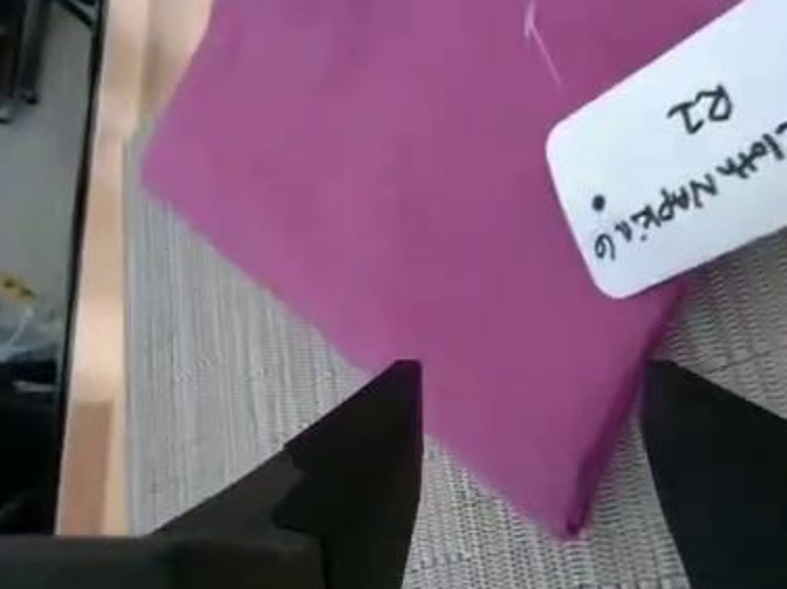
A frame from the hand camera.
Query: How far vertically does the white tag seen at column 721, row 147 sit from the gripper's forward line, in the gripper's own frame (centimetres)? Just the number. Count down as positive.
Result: -3.7
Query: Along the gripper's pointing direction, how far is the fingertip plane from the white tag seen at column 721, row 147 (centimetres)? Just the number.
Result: 1.2
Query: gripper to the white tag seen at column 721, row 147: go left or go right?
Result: right
